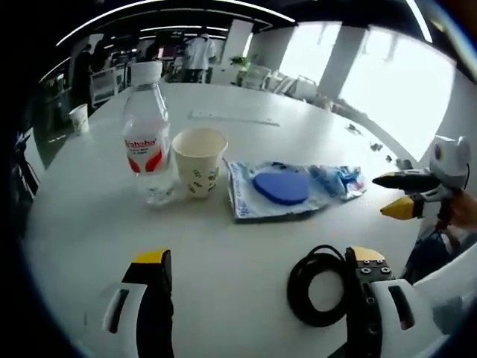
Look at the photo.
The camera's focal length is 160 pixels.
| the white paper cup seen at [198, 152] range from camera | 0.211 m |
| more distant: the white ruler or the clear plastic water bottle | the white ruler |
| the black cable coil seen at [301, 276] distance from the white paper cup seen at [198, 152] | 0.215 m |
